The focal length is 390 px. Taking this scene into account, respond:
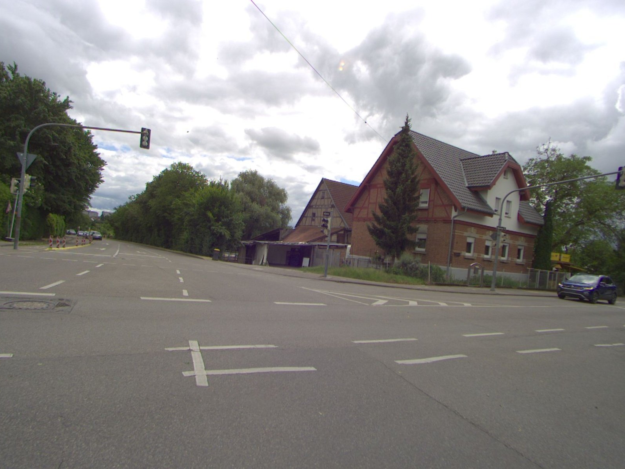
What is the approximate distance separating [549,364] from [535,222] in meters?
26.7

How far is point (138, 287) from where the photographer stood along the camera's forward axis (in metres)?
9.54

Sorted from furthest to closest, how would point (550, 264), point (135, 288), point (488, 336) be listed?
point (550, 264)
point (135, 288)
point (488, 336)

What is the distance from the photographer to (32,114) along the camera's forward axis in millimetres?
32778

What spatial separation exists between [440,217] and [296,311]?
20.0m

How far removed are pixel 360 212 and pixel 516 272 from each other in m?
12.5

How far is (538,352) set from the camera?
759cm

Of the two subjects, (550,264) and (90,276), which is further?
(550,264)

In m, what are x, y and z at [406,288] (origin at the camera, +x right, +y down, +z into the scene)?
(4.68, 2.58, 19.46)

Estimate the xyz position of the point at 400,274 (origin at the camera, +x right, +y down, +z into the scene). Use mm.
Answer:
(4930, 2189, 21873)

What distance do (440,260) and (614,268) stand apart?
977 inches

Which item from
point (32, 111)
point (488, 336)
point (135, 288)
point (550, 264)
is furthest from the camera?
point (32, 111)

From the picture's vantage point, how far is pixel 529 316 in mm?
13116

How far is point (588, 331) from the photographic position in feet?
36.9

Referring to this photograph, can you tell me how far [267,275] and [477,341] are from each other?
44.8ft

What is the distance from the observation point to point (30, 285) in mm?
7937

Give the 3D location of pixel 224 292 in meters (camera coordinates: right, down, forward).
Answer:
(-2.49, 1.56, 10.65)

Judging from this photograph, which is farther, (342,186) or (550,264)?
(342,186)

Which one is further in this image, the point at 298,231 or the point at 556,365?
the point at 298,231

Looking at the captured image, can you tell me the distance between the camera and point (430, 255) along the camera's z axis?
26.8m

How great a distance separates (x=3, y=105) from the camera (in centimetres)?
3032

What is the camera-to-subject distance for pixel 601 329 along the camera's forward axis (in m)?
12.0

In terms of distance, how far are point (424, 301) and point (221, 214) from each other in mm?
27037
